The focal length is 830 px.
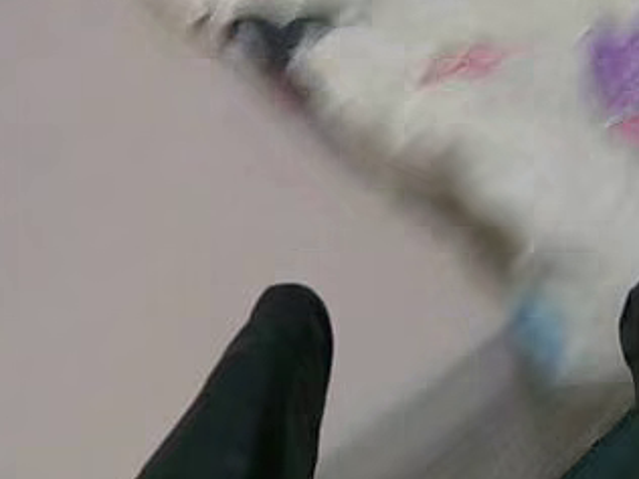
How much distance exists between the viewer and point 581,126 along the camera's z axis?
56.6 cm

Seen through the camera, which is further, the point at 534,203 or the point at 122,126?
the point at 122,126

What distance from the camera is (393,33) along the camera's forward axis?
0.703 metres

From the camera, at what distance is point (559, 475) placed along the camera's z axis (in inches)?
26.16

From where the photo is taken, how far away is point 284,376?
8.1 cm

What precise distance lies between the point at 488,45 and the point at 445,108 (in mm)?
109

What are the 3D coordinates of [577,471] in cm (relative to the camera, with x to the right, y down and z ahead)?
(22.1, 20.0, 69.1)

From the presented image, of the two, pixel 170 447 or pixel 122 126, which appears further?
pixel 122 126

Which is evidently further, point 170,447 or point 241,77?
point 241,77

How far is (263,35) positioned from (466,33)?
0.620 feet

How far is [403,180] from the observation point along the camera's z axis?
2.141 feet

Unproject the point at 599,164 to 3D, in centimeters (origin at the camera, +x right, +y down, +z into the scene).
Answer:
(18.9, -5.0, 53.9)

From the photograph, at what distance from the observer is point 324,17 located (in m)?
0.749

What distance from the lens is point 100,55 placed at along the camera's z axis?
2.940 feet

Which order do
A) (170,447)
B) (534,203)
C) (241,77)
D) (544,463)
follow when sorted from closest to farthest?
1. (170,447)
2. (534,203)
3. (544,463)
4. (241,77)

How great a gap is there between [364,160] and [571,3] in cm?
21.9

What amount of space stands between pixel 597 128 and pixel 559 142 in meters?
0.040

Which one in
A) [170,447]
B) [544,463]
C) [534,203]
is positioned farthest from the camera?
[544,463]

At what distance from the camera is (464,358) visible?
553 millimetres

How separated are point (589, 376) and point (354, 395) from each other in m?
0.154

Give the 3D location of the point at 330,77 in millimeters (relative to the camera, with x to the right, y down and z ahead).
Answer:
(10, -133, 679)

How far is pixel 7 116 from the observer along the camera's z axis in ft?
2.867
